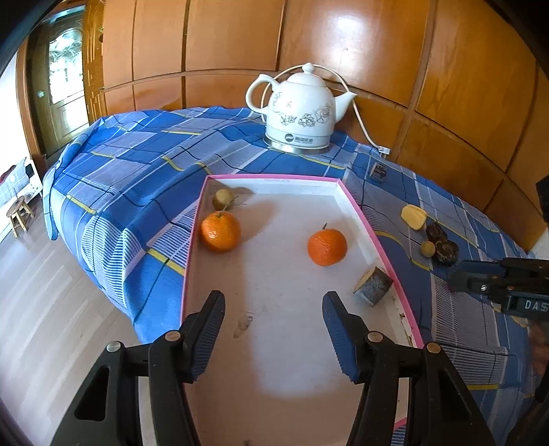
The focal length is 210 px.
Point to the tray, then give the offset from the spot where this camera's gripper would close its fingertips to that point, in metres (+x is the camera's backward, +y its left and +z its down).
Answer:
(377, 249), offset (-0.072, -0.111, -0.024)

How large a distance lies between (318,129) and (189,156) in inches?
10.06

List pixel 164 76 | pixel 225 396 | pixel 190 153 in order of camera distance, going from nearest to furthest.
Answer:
pixel 225 396, pixel 190 153, pixel 164 76

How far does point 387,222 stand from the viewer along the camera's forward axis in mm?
260

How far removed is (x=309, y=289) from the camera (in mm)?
193

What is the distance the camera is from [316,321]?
171 millimetres

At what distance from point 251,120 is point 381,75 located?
38.1 cm

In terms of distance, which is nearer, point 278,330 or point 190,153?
point 278,330

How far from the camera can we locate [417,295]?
17.9 centimetres

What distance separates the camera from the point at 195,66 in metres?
0.518

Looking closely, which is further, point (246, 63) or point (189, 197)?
point (246, 63)

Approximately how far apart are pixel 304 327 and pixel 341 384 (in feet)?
0.198

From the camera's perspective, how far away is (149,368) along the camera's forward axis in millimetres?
52

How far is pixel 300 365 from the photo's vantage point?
5.65 inches

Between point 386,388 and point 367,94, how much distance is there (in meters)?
0.610

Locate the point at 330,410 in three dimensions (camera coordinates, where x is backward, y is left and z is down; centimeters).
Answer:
(-11.7, -4.4, 13.1)

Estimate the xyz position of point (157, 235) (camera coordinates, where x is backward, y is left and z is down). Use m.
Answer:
(-0.220, 0.134, -0.005)

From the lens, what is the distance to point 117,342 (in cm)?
6.2
